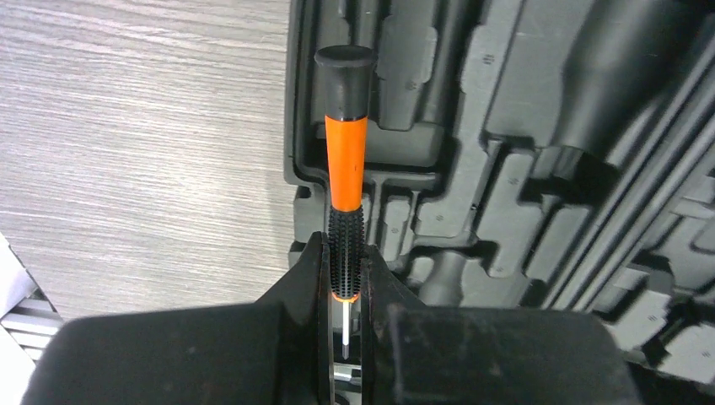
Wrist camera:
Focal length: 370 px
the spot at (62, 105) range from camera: 19.6 cm
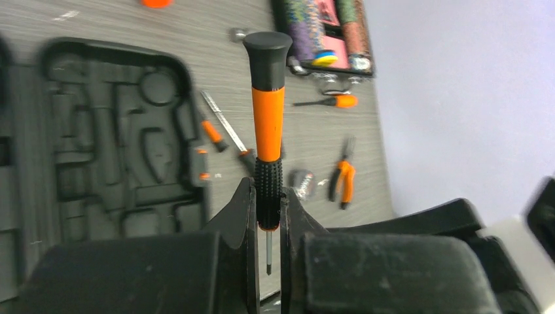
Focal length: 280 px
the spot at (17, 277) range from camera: 22.7 cm
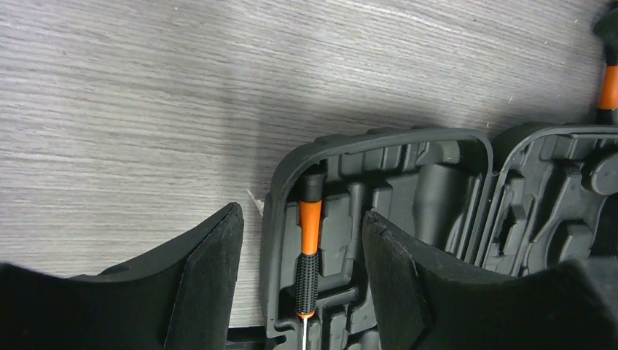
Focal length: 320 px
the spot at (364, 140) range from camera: 15.7 cm
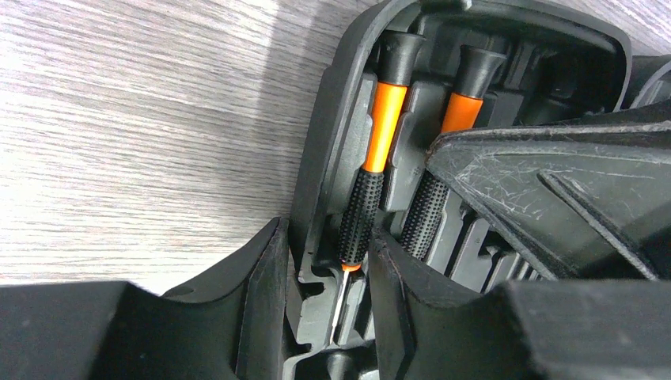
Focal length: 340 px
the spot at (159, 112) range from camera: 11.3 cm
